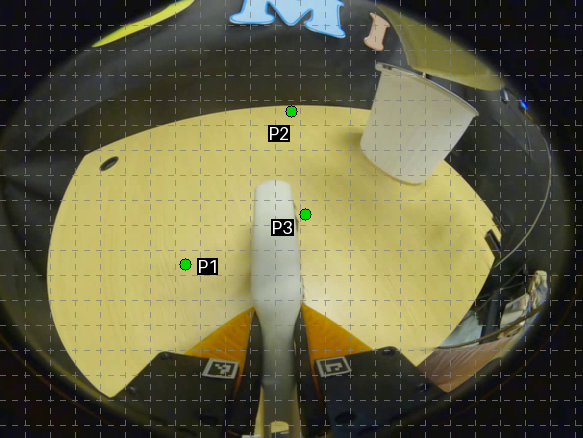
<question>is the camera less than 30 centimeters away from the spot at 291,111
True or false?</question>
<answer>False.</answer>
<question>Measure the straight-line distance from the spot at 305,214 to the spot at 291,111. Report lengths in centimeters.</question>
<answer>roughly 49.7 centimeters</answer>
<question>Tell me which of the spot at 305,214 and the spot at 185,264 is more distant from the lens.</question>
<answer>Farther: the spot at 305,214</answer>
